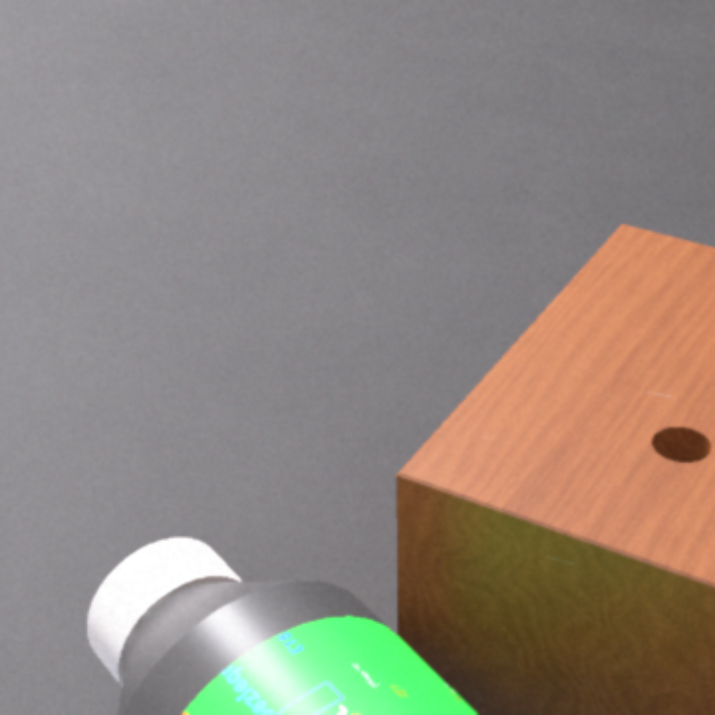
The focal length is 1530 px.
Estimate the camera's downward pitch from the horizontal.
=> 34 deg
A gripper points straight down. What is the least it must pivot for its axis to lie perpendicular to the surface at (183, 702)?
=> 37 deg
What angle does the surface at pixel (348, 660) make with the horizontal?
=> 15 deg
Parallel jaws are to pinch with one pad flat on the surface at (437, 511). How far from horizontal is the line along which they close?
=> 0 deg
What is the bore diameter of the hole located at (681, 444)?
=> 1.1 cm
